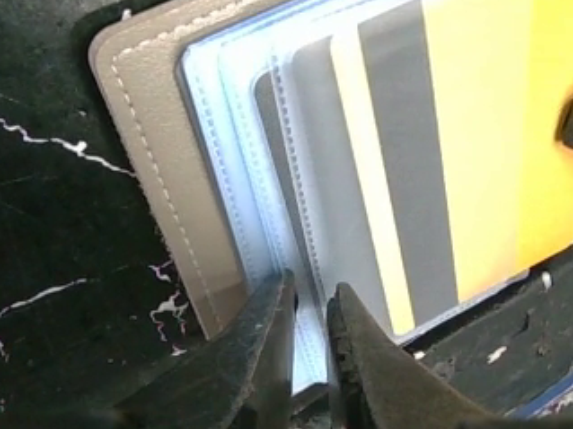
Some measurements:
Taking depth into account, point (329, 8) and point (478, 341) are 0.135m apart.
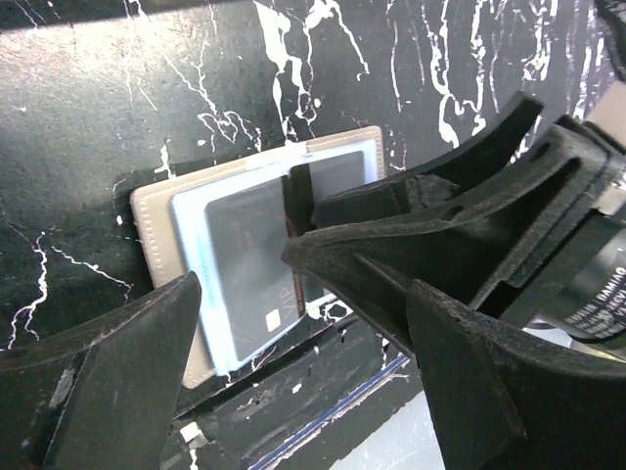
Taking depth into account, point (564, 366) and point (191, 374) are 0.162m apart.
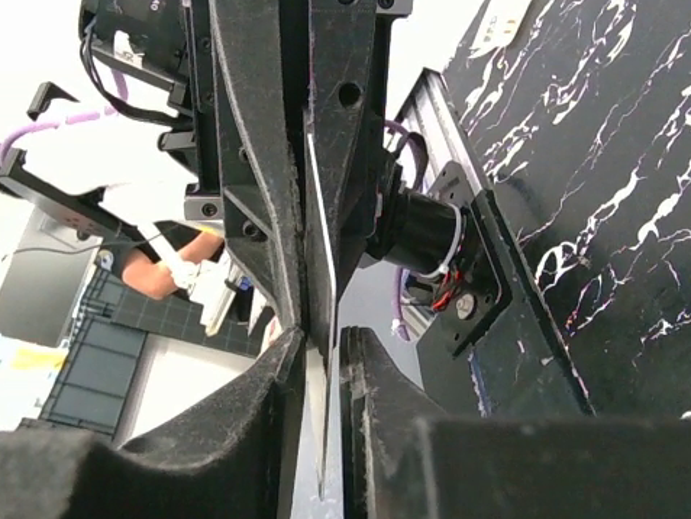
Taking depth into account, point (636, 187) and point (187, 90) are 0.242m apart.
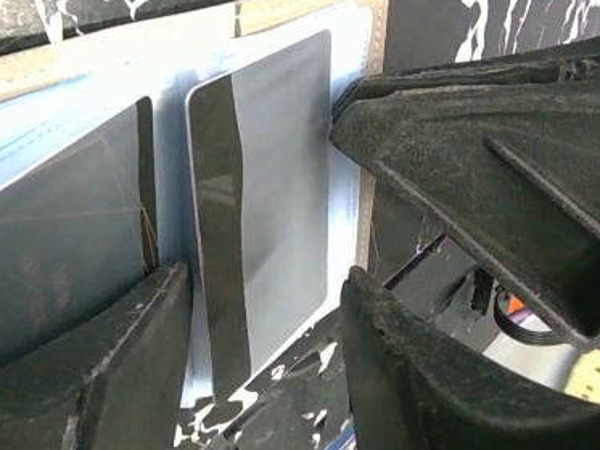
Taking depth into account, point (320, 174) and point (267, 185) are 0.024m apart.
